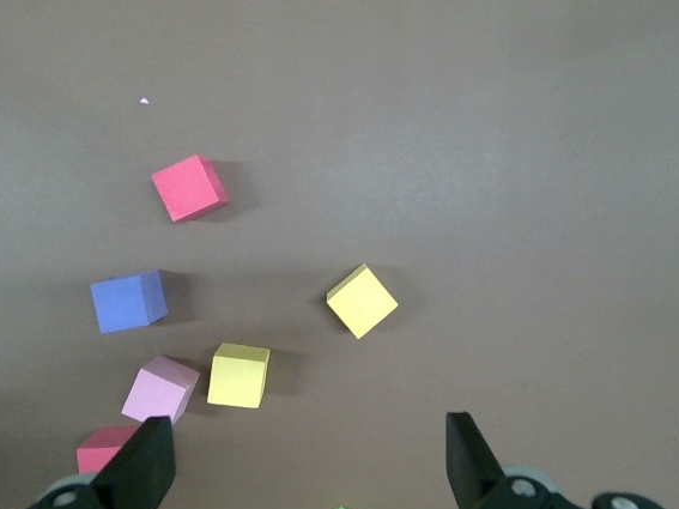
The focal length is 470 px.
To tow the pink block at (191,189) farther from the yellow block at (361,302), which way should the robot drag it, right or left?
left

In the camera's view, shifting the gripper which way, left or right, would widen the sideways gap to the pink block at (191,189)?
right

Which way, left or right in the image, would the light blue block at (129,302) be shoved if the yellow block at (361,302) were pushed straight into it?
left

